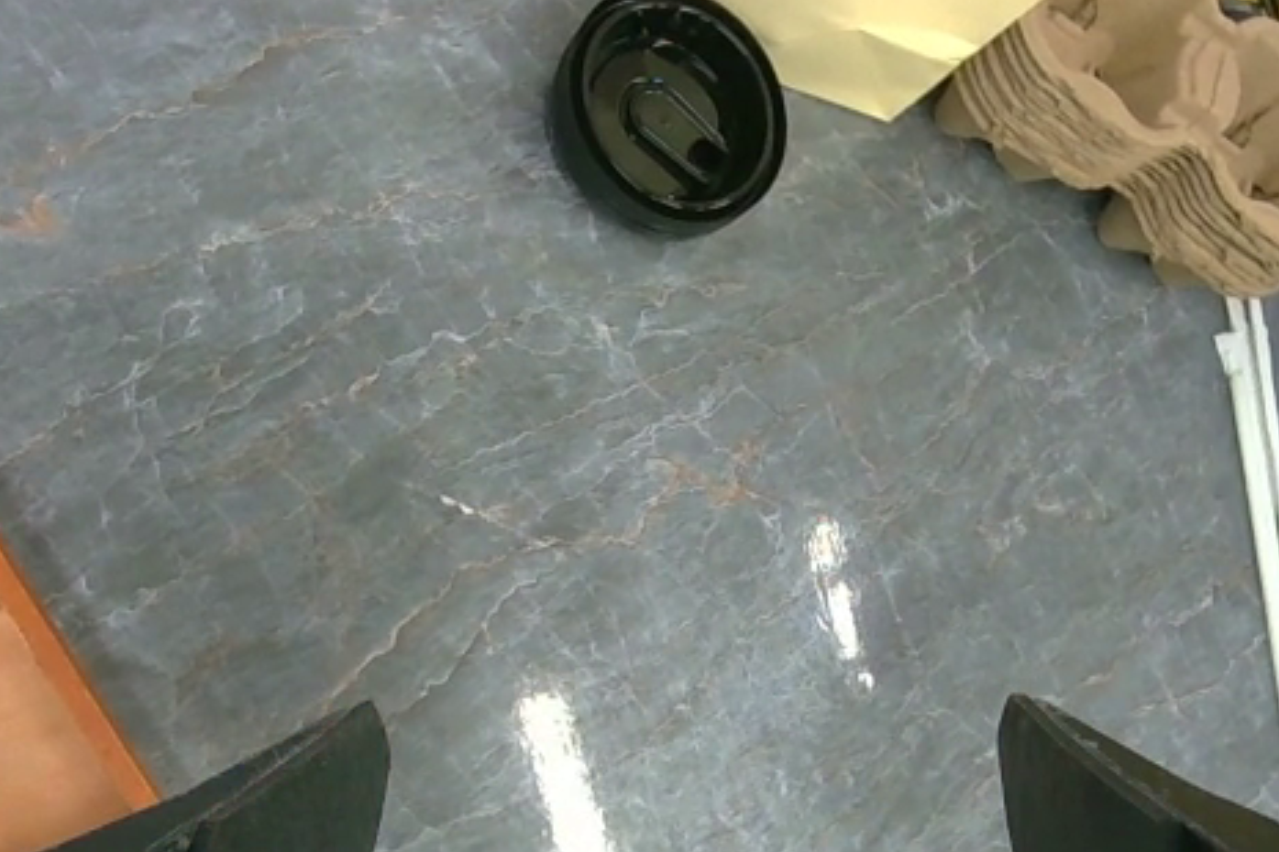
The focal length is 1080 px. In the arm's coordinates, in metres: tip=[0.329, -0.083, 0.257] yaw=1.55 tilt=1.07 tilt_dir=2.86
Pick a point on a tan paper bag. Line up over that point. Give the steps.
Tan paper bag: pixel (865, 17)
Spot straight below the gripper: (391, 732)
Gap right in the picture ≈ 0.157 m
Gap up in the picture ≈ 0.271 m
Picture right, in the arm's axes = (cos(yaw), sin(yaw)) = (cos(1.55), sin(1.55)) = (0.021, 1.000)
Picture up, in the arm's axes = (-sin(yaw), cos(yaw)) = (-1.000, 0.021)
Move = gap right × picture right + gap up × picture up = 0.157 × (0.021, 1.000) + 0.271 × (-1.000, 0.021) = (-0.268, 0.163) m
New position = tip + move = (0.329, -0.083) + (-0.268, 0.163) = (0.061, 0.080) m
Length of the move = √((-0.268)² + 0.163²) = 0.314 m
Lined up before moving (within 0.02 m)? 0.314 ≥ 0.02, so no
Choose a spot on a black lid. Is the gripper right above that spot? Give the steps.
Black lid: pixel (669, 127)
Spot straight below the gripper: (391, 732)
Gap right in the picture ≈ 0.093 m
Gap up in the picture ≈ 0.231 m
Picture right, in the arm's axes = (cos(yaw), sin(yaw)) = (cos(1.55), sin(1.55)) = (0.021, 1.000)
Picture up, in the arm's axes = (-sin(yaw), cos(yaw)) = (-1.000, 0.021)
Move = gap right × picture right + gap up × picture up = 0.093 × (0.021, 1.000) + 0.231 × (-1.000, 0.021) = (-0.229, 0.098) m
New position = tip + move = (0.329, -0.083) + (-0.229, 0.098) = (0.100, 0.015) m
Length of the move = √((-0.229)² + 0.098²) = 0.249 m
Lined up (within 0.02 m)? 0.249 ≥ 0.02, so no
